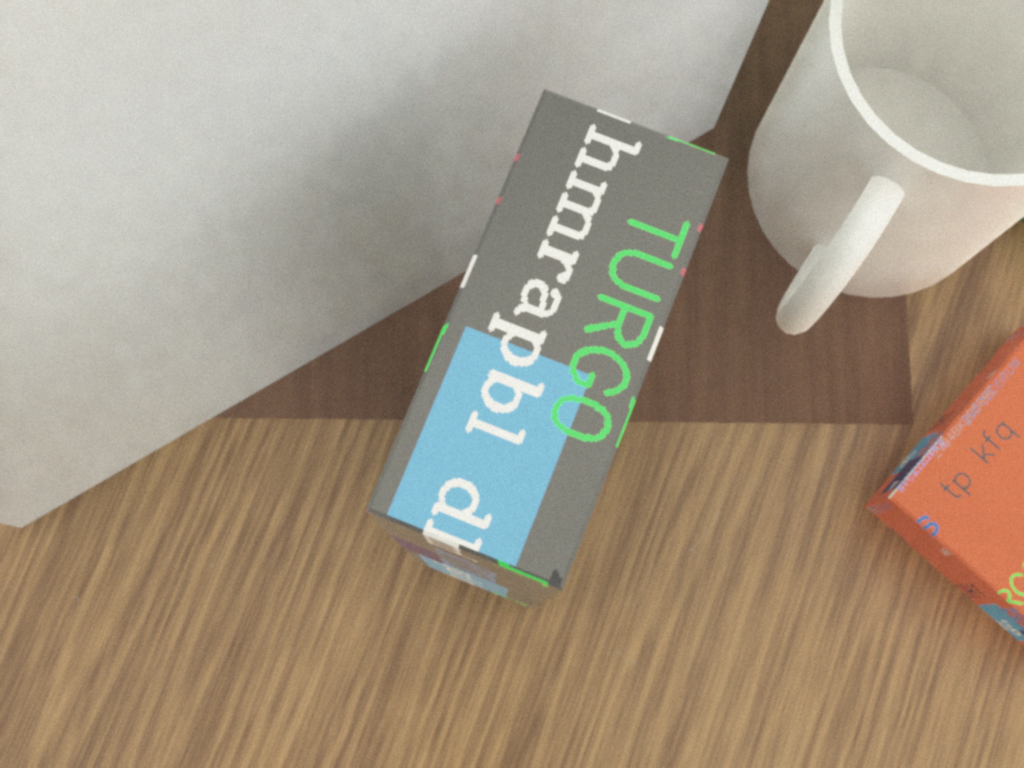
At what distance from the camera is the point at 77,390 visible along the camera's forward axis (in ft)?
1.039

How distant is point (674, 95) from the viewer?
0.371 m

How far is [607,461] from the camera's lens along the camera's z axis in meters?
0.233

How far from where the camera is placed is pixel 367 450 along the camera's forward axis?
0.405 metres

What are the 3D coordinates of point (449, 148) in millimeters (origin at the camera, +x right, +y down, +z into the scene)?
(-15, -58, 309)

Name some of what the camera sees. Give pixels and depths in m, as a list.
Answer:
- mug (848, 154): 0.335 m

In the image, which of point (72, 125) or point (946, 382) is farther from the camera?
point (946, 382)

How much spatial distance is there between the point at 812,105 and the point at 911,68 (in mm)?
102

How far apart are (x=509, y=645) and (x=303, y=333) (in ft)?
0.382

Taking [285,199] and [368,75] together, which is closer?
[368,75]

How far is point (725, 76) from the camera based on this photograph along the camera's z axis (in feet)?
1.256

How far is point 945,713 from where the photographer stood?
391mm

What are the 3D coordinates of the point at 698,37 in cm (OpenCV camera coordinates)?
(5.0, -9.3, 33.7)

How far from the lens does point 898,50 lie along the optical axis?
415mm

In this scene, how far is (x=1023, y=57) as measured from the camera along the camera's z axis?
0.381 m

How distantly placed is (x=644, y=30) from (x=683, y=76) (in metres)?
0.052

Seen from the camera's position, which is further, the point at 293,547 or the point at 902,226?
the point at 293,547

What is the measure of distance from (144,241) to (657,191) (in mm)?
106
